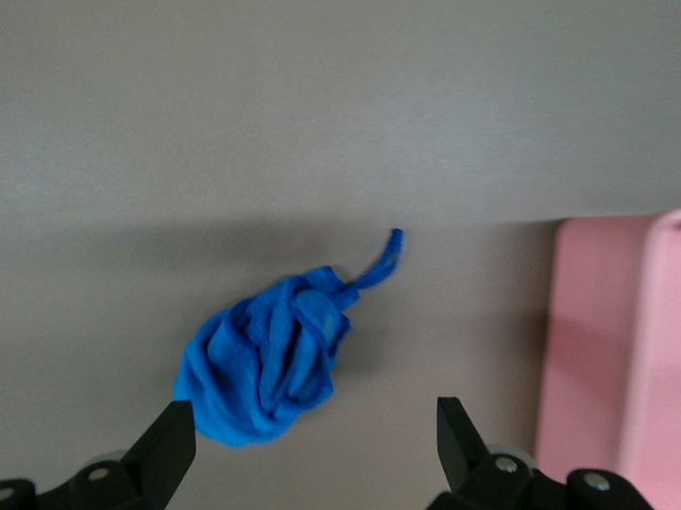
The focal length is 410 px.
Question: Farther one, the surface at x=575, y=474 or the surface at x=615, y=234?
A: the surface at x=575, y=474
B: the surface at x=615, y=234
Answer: B

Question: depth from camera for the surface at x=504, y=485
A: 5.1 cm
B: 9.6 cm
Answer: B

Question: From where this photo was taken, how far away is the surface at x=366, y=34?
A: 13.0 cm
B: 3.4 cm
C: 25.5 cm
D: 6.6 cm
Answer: C

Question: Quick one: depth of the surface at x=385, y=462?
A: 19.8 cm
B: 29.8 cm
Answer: B

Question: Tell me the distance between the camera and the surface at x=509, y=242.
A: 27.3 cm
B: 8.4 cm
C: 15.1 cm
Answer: A

